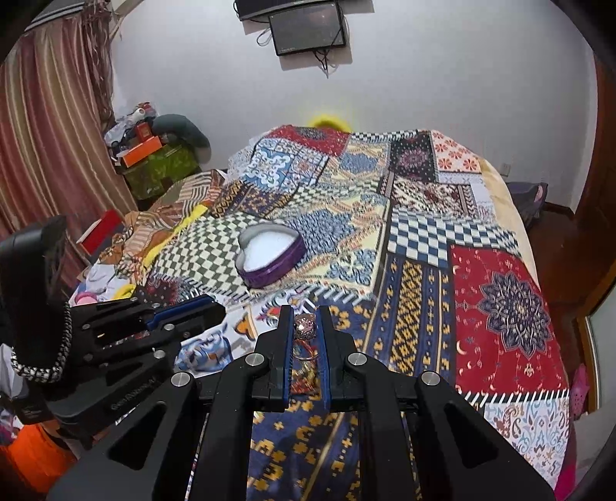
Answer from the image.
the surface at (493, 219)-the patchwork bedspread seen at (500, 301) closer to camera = patchwork bedspread seen at (500, 301)
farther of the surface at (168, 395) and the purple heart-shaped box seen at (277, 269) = purple heart-shaped box seen at (277, 269)
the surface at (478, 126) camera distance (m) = 0.97
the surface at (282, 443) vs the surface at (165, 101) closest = surface at (282, 443)
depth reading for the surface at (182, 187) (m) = 1.08
